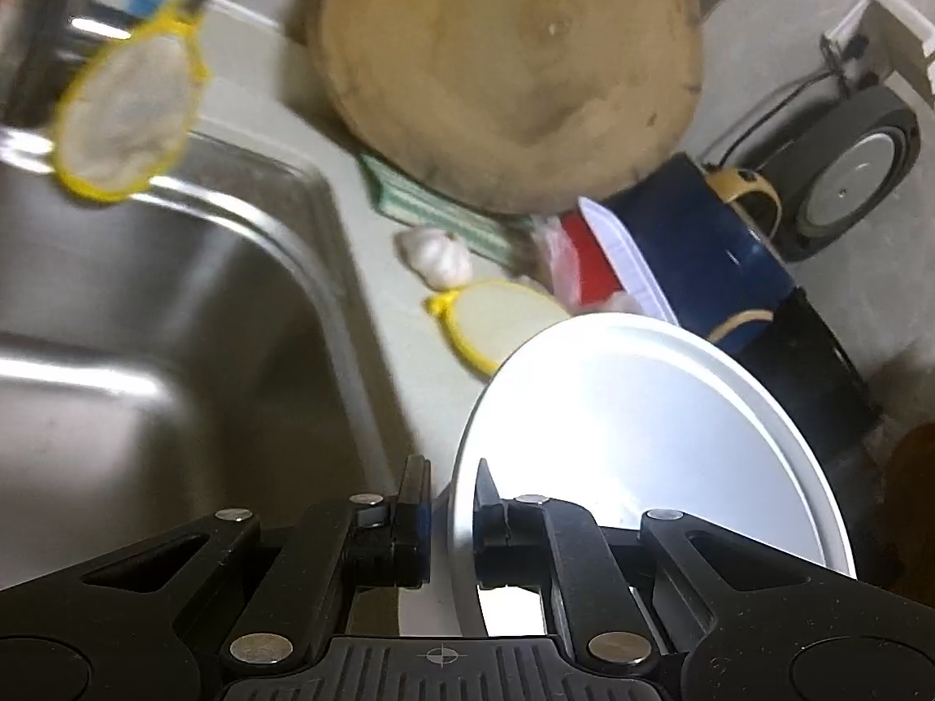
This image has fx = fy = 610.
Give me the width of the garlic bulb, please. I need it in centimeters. 4.0
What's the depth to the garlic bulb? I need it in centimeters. 42.1
